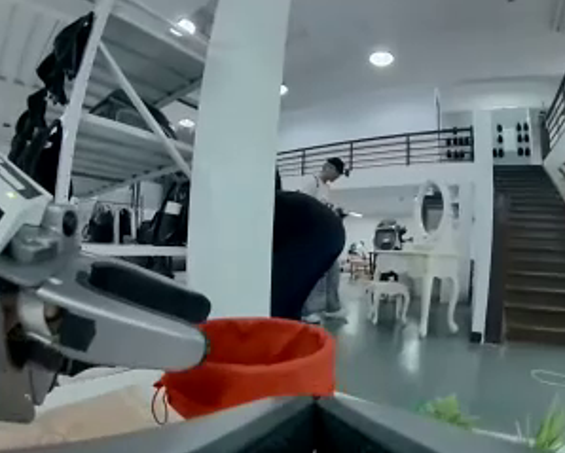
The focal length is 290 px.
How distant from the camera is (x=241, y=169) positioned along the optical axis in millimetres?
1057

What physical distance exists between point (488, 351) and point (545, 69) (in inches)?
263.34

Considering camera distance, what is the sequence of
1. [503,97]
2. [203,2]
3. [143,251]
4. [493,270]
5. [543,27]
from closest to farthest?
1. [143,251]
2. [203,2]
3. [493,270]
4. [543,27]
5. [503,97]

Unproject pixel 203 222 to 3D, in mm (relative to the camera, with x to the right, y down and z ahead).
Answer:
(-287, -16, 1043)

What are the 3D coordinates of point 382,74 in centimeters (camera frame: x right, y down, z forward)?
(230.2, -371.8, 628.7)

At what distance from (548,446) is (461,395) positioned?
1.431 m

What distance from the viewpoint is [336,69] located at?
20.879ft

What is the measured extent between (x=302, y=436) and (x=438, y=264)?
262.6 centimetres

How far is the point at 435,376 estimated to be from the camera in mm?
1501

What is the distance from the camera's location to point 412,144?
638.7 cm

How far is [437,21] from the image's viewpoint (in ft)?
14.717

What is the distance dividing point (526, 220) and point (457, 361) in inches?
111.16

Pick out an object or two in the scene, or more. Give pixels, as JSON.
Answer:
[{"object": "container", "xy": [258, 359]}]

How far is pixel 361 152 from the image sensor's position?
683.6 centimetres

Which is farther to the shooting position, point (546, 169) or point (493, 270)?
point (546, 169)

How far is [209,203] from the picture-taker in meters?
1.035

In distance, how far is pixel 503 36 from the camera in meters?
4.267

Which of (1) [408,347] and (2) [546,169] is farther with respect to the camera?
(2) [546,169]
